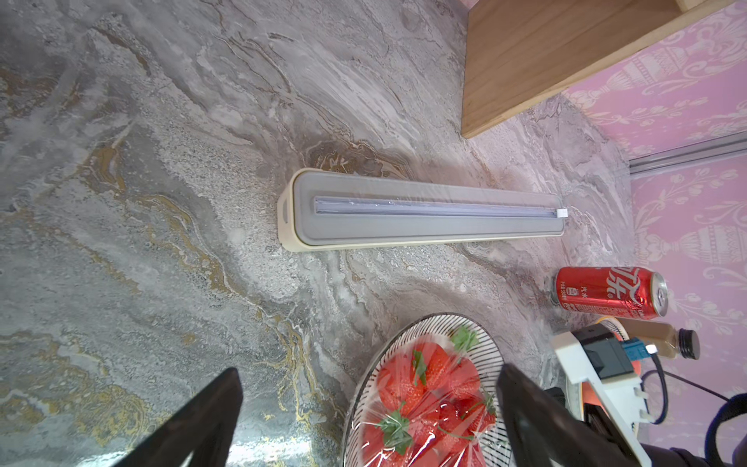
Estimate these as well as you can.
Horizontally speaking, is the red can right of the tool tip? (yes/no) Answer: Yes.
find the forward offset of the red can from the fingertips along the gripper's axis
Answer in metres. Answer: Roughly 0.213 m.
